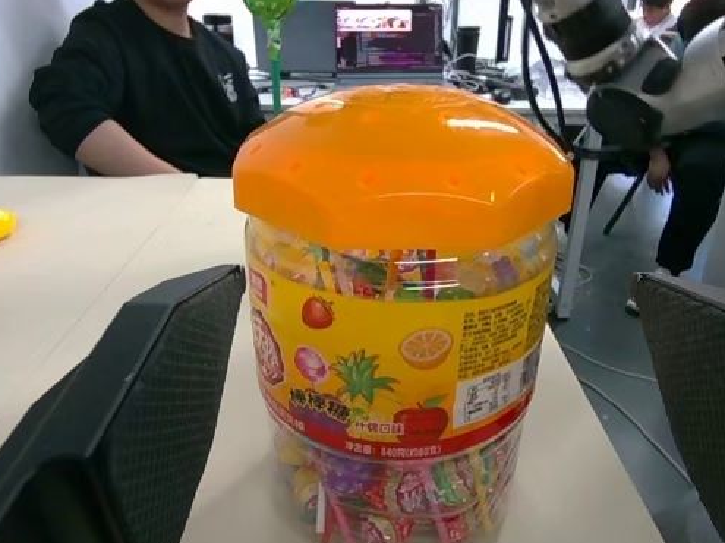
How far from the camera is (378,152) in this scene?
0.615ft

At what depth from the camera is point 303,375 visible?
0.227m

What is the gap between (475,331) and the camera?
0.678ft

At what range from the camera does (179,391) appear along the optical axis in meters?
0.075

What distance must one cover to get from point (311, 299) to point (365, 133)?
2.41 inches

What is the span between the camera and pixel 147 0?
1201 millimetres

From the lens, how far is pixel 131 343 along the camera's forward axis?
0.070m

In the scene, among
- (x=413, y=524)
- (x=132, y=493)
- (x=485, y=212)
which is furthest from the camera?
(x=413, y=524)

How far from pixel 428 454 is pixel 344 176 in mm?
117

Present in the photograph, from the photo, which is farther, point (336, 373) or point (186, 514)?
point (336, 373)

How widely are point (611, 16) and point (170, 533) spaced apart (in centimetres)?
44.3

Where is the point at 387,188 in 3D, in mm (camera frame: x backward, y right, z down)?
(-180, 8, -26)

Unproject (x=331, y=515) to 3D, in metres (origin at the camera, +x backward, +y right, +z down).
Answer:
(-0.264, -0.014, 0.111)

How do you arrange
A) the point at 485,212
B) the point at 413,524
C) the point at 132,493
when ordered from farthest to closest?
the point at 413,524, the point at 485,212, the point at 132,493

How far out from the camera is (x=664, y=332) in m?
0.091

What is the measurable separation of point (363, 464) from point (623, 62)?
35.9 cm

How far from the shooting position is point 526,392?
25.2 centimetres

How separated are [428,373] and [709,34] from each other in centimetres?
35.0

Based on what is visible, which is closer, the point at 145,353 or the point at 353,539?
the point at 145,353

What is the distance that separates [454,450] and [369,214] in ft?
0.361

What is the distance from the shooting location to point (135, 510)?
0.065m

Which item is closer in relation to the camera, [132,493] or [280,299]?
[132,493]

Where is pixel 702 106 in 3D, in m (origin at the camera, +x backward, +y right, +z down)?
(-0.401, 0.251, -0.123)
